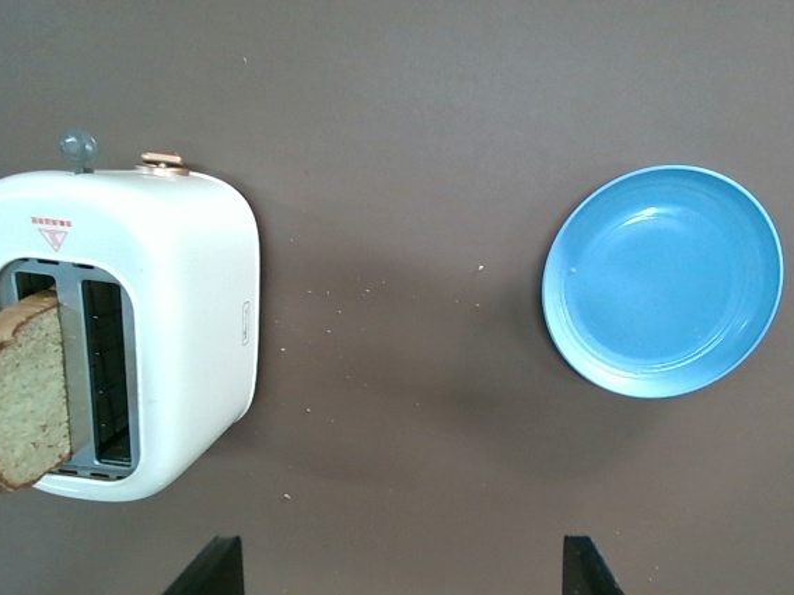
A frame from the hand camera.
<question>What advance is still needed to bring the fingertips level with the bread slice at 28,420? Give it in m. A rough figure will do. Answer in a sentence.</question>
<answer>In the gripper's forward direction, the gap from the tips to the bread slice at 28,420 measures 0.16 m.</answer>
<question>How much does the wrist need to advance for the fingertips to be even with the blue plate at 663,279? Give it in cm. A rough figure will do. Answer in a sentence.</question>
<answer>Along the gripper's pointing direction, the blue plate at 663,279 lies ahead of the fingertips by 32 cm.</answer>
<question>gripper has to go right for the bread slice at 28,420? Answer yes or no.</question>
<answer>no</answer>
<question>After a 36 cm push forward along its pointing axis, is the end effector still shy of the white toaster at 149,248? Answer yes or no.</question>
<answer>no</answer>
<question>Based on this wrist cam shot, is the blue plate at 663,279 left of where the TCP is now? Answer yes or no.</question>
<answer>no</answer>
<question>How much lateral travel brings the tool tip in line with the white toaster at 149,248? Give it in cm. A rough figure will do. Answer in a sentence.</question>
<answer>The left/right gap between the gripper fingers and the white toaster at 149,248 measures 16 cm left.</answer>
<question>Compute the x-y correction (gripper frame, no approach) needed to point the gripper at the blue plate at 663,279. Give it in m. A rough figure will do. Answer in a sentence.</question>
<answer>Aligning the claw with the blue plate at 663,279 in the tool frame takes 0.20 m right and 0.09 m up.</answer>
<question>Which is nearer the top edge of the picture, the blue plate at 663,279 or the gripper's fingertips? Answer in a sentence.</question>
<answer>The blue plate at 663,279 is closer to the top edge than the gripper's fingertips.</answer>
